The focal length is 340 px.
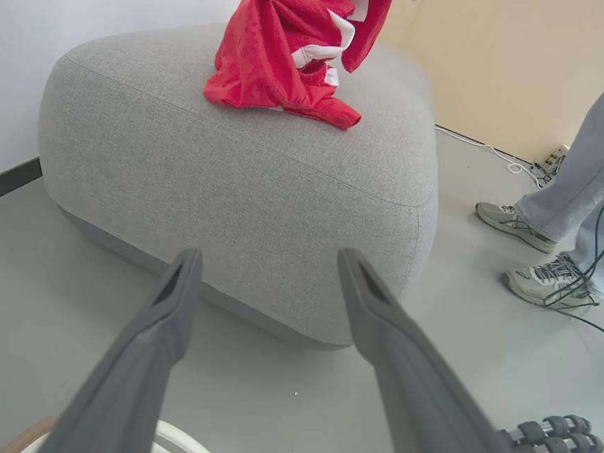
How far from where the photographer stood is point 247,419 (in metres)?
0.443

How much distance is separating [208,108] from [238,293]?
231 mm

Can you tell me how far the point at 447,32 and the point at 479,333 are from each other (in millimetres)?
1312

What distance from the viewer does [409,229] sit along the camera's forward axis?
0.372m

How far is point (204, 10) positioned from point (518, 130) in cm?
148.8

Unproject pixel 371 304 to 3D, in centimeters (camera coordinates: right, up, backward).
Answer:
(1.5, -1.7, -7.8)

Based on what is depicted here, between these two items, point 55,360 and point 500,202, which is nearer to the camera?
point 55,360

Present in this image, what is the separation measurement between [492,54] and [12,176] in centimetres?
175.2

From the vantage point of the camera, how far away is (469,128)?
167.5cm

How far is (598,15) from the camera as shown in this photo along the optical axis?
1.324 metres

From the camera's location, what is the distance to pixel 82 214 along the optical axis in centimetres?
46.7

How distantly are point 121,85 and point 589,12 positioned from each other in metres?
1.781

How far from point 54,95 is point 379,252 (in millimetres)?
436

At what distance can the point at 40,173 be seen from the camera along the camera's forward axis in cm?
64.4

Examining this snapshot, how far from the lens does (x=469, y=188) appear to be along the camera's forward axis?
1289mm

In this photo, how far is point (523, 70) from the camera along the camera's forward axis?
1.491 m

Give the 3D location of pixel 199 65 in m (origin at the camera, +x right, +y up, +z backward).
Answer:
(-0.126, 0.199, -0.406)

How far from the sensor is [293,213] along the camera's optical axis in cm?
36.6

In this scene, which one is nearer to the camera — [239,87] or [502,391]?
[239,87]

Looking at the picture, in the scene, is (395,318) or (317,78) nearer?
(395,318)

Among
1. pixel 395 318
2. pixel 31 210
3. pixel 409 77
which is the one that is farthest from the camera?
pixel 409 77

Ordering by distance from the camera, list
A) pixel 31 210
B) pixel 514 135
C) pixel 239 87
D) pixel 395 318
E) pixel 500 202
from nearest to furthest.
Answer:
1. pixel 395 318
2. pixel 239 87
3. pixel 31 210
4. pixel 500 202
5. pixel 514 135

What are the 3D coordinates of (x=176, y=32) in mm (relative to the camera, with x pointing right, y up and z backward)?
(-188, 291, -484)
